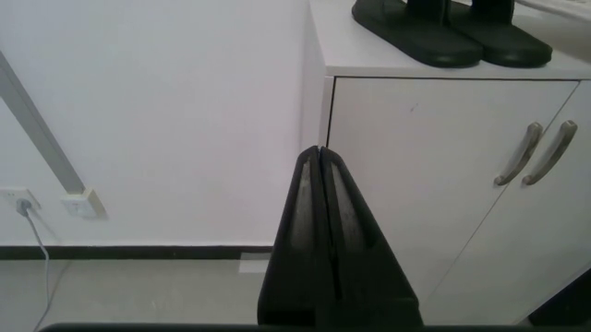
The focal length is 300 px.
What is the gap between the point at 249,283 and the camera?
0.875 metres

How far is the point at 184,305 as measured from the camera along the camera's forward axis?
2.707 feet

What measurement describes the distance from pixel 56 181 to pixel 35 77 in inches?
10.49

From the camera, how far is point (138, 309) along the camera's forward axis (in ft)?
2.666

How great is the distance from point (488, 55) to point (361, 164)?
166 millimetres

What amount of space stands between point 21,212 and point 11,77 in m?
0.384

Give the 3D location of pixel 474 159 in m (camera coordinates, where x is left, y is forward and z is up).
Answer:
(-0.220, 0.361, 0.013)

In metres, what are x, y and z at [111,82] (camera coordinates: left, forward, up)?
(0.349, 0.564, 0.166)

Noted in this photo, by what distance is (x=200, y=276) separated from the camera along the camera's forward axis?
2.893 feet

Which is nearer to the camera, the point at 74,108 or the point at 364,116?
the point at 364,116

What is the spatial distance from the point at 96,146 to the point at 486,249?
788mm

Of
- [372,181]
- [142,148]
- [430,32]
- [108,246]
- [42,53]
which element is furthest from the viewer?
[108,246]

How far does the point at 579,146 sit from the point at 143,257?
1005mm

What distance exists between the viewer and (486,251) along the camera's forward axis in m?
0.487

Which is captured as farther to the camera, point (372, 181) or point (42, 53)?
point (42, 53)

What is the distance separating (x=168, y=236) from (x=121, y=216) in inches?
5.32

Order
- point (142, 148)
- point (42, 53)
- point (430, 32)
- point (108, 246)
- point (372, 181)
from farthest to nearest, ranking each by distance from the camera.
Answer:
point (108, 246) → point (142, 148) → point (42, 53) → point (372, 181) → point (430, 32)

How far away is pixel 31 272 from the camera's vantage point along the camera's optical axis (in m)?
0.867

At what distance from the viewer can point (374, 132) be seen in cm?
32.4

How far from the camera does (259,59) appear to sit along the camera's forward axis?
0.549 metres

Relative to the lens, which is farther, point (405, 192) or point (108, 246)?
point (108, 246)

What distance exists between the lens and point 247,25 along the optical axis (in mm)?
517

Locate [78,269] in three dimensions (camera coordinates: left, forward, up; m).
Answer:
(0.643, 0.877, -0.299)
